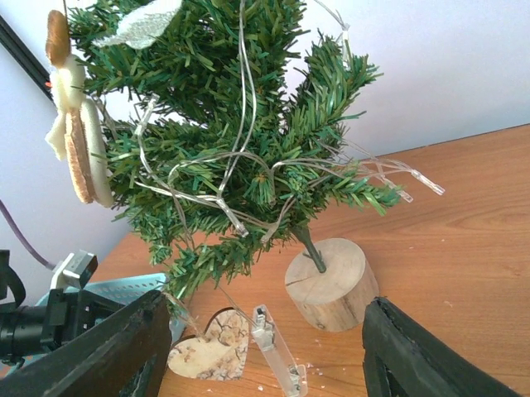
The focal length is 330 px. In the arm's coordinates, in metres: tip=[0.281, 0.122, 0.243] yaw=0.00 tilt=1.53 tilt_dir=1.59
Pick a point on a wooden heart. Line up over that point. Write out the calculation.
Wooden heart: pixel (216, 356)
Spot straight below the gripper: below the picture
Gap right in the picture ≈ -0.123 m
Gap up in the picture ≈ 0.107 m
Picture right, in the arm's axes = (cos(yaw), sin(yaw)) = (cos(0.00), sin(0.00)) = (1.000, 0.000)
Picture up, in the arm's axes = (-sin(yaw), cos(yaw)) = (0.000, 1.000)
Move = gap right * picture right + gap up * picture up = -0.123 * (1.000, 0.000) + 0.107 * (0.000, 1.000) = (-0.123, 0.107) m
Goal = tip + move = (0.281, 0.122) + (-0.123, 0.107) = (0.158, 0.229) m
Length of the move = sqrt((-0.123)^2 + 0.107^2) = 0.163 m
Lined up before moving (within 0.02 m)? 0.163 >= 0.02, so no
